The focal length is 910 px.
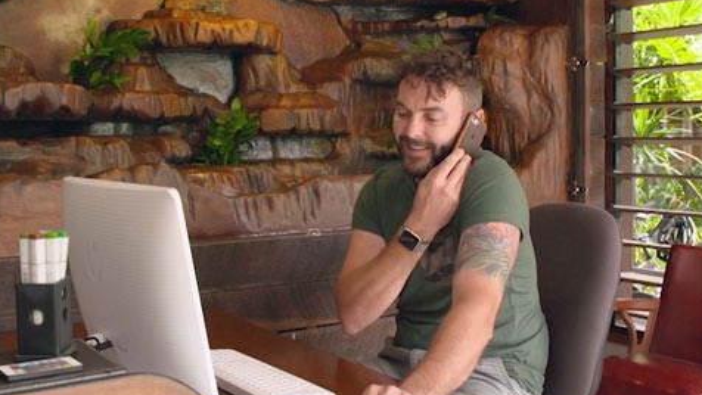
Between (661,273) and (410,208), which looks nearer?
(410,208)

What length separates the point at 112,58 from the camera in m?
4.13

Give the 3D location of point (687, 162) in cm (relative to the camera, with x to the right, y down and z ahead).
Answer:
(175, -18, 471)

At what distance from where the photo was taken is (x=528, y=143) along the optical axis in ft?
15.3

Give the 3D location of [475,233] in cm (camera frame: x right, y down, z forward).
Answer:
(30, 9, 218)

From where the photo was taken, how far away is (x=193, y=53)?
4554 millimetres

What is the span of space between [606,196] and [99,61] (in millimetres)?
2718

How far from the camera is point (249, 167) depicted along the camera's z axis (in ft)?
13.4

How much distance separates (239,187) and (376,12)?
171 cm

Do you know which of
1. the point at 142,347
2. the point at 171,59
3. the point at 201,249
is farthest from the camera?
the point at 171,59

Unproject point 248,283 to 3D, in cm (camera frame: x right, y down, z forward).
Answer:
(-41, 35, 366)

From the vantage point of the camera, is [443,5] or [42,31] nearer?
[42,31]

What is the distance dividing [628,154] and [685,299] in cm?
98

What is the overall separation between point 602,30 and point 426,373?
10.5 ft

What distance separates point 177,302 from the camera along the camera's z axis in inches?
62.3

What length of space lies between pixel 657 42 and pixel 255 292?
2.76 m

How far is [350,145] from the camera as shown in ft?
15.9

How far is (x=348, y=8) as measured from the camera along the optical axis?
5.06 m

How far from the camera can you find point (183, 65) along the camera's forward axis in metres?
4.53

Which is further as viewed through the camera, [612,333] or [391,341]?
[612,333]

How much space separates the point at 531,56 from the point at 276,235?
1701 millimetres

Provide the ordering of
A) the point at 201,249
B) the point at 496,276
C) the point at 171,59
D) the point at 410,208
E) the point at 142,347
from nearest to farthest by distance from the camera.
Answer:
the point at 142,347 < the point at 496,276 < the point at 410,208 < the point at 201,249 < the point at 171,59

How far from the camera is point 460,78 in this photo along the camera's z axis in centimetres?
243
